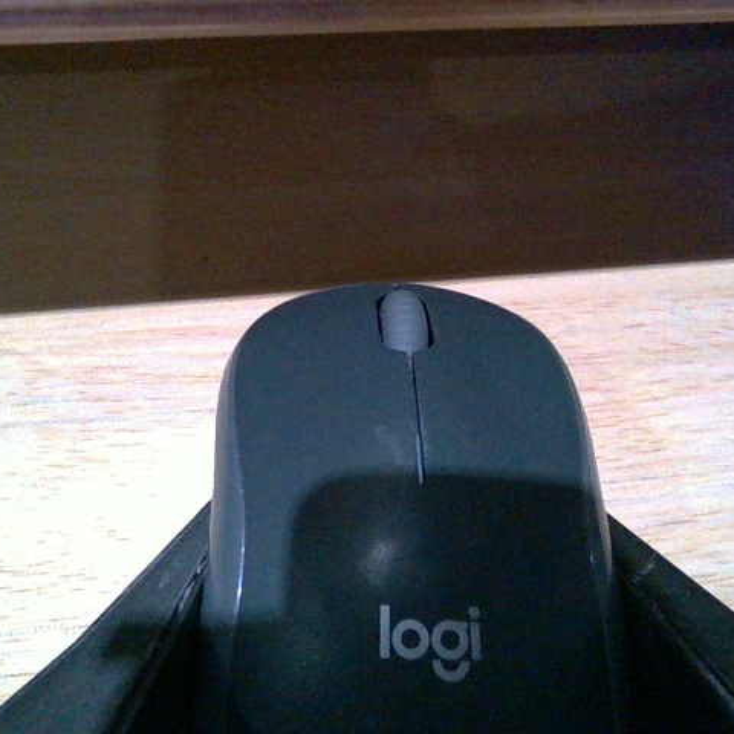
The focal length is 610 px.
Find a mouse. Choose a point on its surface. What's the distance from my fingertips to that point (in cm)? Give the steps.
Where the fingertips would meet: pixel (390, 511), depth ≈ 10.0 cm
Mouse: pixel (412, 577), depth ≈ 7.2 cm
Ahead = object depth - fingertip depth = 7.2 - 10.0 = -2.8 cm
Right of the fingertips ≈ 0.0 cm
Down from the fingertips ≈ 0.1 cm
Total distance = sqrt(ahead^2 + right^2 + down^2) = sqrt((-2.8)^2 + 0.0^2 + 0.1^2) = 2.8 cm
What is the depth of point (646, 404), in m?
0.122
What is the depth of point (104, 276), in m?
0.128
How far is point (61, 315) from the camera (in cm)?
12.3
